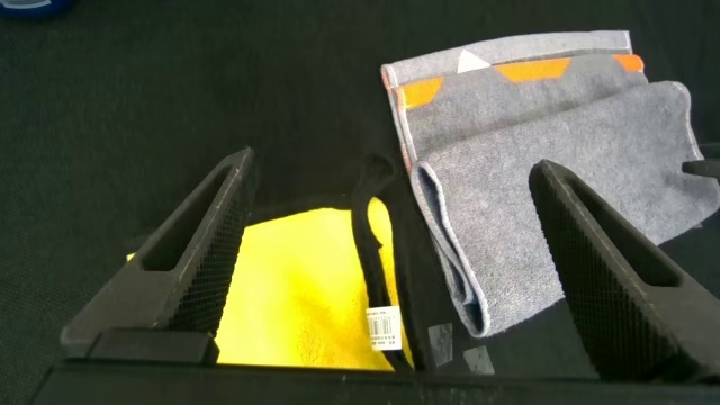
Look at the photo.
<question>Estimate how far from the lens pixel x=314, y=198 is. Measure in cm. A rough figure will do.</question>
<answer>25 centimeters</answer>
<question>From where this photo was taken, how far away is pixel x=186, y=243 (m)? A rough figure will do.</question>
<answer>0.08 meters</answer>
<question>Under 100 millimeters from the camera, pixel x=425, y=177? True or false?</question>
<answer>False</answer>
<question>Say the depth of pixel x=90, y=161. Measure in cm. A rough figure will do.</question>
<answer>22 centimeters</answer>
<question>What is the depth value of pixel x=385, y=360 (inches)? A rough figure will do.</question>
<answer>8 inches</answer>
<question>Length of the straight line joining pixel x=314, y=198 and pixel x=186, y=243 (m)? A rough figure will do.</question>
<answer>0.17 meters</answer>
